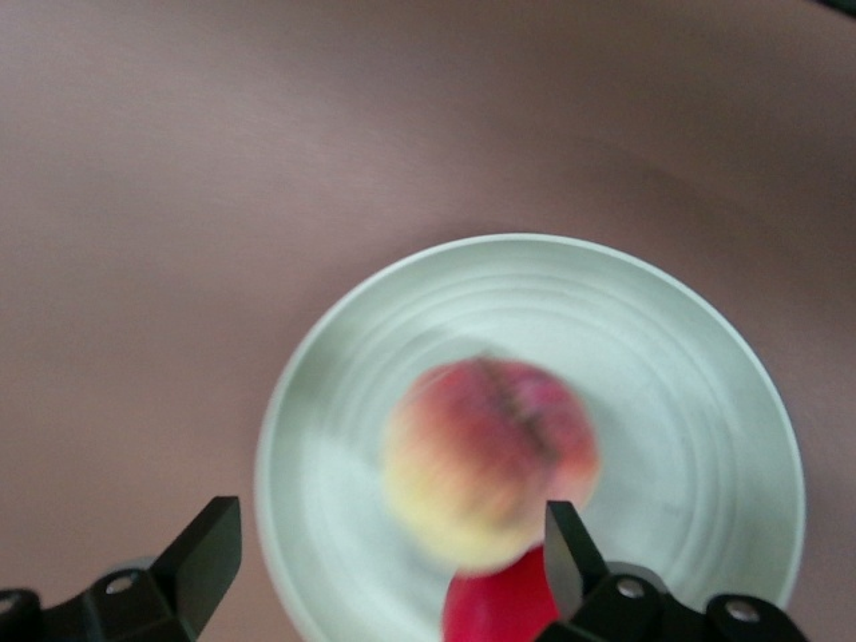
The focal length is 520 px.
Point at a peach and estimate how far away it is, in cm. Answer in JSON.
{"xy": [491, 438], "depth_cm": 19.2}
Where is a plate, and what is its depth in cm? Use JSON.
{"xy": [700, 498], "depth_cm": 23.2}
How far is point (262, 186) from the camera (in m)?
0.253
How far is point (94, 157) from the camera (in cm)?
26.4
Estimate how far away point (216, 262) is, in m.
0.259
